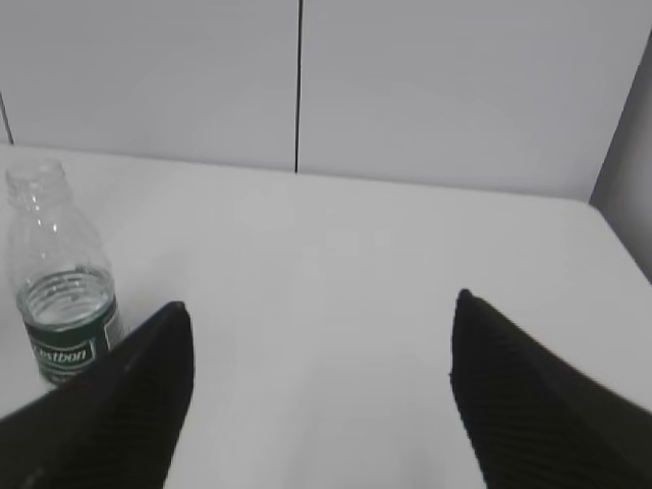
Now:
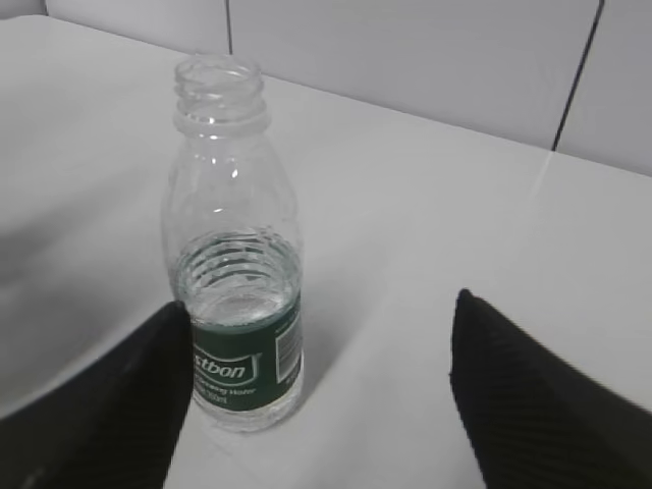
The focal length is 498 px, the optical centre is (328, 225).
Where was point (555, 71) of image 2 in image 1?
[284, 117]
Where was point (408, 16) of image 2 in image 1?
[168, 83]
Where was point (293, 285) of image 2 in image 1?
[109, 292]
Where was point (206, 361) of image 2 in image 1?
[55, 354]
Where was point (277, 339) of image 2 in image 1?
[105, 327]
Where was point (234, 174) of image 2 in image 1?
[55, 228]
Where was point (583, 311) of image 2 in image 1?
[315, 276]
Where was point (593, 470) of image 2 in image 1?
on the gripper
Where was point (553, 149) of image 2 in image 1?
[296, 170]
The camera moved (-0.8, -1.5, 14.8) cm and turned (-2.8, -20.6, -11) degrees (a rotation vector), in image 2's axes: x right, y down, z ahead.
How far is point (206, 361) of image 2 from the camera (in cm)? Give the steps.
In image 1: (55, 354)
Lens distortion: small
Corrected for the turn = (55, 354) rotated by (2.8, 20.6, 11) degrees = (243, 283)
Shift in y = 283 − 361 = -78 px
Pixels from centre = 283 − 225 = 58 px
Depth = (focal length × move down − pixels from centre × move ahead) ÷ shift = (498 × (-1.5) − 58 × 14.8) ÷ (-78) = (-747 − 858.4) ÷ (-78) = -1605.4 ÷ (-78) = 20.6 cm
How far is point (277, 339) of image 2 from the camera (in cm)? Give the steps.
In image 1: (105, 327)
Lens distortion: small
Corrected for the turn = (105, 327) rotated by (2.8, 20.6, 11) degrees = (286, 270)
Shift in y = 270 − 339 = -69 px
Pixels from centre = 270 − 225 = 45 px
Depth = (focal length × move down − pixels from centre × move ahead) ÷ shift = (498 × (-1.5) − 45 × 14.8) ÷ (-69) = (-747 − 666) ÷ (-69) = -1413 ÷ (-69) = 20.5 cm
